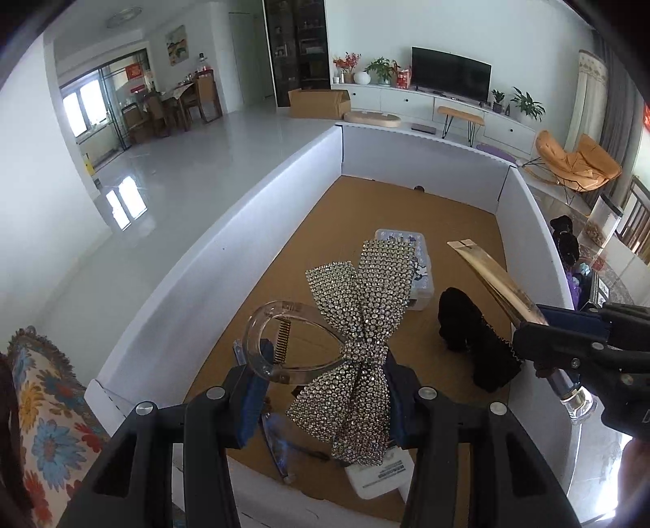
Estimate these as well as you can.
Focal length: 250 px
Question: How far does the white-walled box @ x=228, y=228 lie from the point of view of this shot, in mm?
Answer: approximately 213 millimeters

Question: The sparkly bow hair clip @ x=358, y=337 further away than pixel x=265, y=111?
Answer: no

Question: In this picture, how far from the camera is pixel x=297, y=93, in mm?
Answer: approximately 2288 millimeters

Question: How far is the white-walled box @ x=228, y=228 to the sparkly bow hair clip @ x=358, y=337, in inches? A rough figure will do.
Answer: approximately 7 inches

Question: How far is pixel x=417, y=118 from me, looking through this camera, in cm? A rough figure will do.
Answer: approximately 217 centimeters

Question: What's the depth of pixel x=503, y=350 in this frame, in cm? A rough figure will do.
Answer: approximately 16 centimeters

